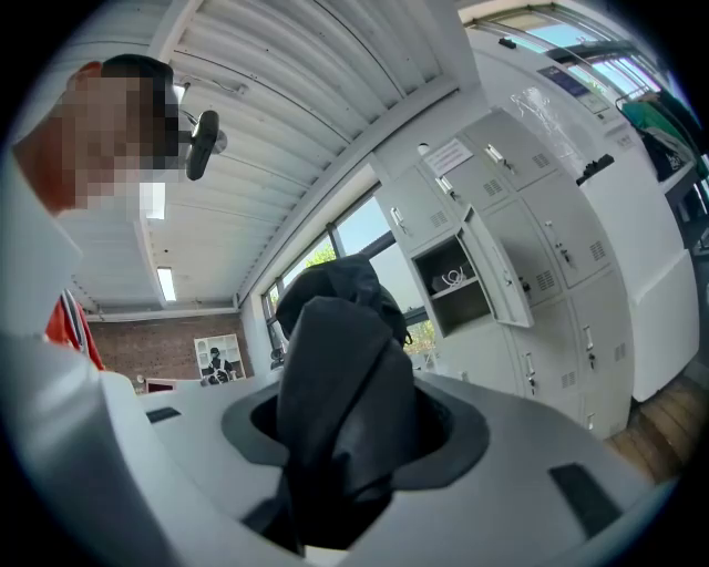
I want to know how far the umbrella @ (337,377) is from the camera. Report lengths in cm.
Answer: Approx. 6.9 cm
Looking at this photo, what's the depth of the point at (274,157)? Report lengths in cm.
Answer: Approx. 136.7 cm
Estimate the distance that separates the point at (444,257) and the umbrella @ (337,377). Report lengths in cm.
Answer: Approx. 108.4 cm
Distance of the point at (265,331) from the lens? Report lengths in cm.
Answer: Approx. 336.5 cm
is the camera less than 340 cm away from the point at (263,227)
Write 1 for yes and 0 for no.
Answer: 1
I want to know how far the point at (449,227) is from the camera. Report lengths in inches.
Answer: Approx. 26.1 in
